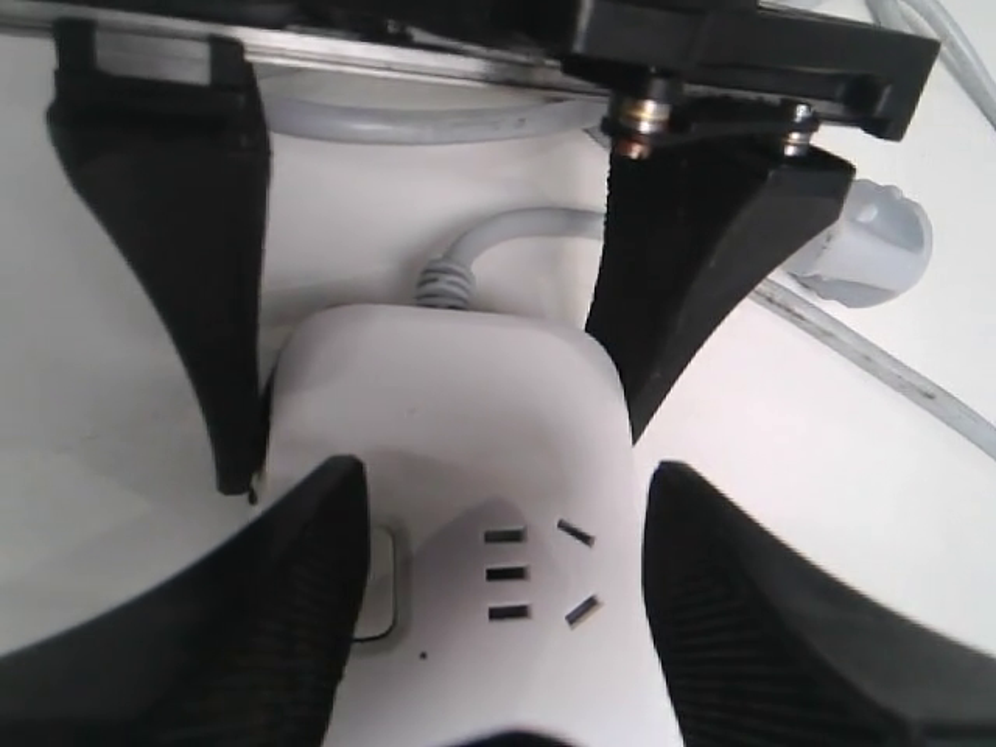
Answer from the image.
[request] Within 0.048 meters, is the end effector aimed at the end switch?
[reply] yes
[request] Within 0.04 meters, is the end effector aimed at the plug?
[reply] no
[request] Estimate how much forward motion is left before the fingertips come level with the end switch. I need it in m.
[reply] 0.006 meters
